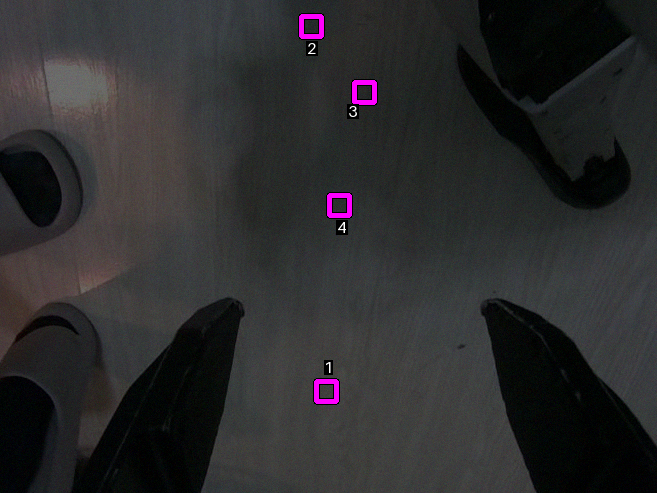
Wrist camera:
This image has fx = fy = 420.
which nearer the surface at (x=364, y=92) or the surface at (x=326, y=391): surface at (x=364, y=92)
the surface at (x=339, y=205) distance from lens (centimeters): 42
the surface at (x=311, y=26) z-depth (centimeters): 35
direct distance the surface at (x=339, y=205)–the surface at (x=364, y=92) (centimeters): 11
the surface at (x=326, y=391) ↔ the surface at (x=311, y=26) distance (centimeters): 41
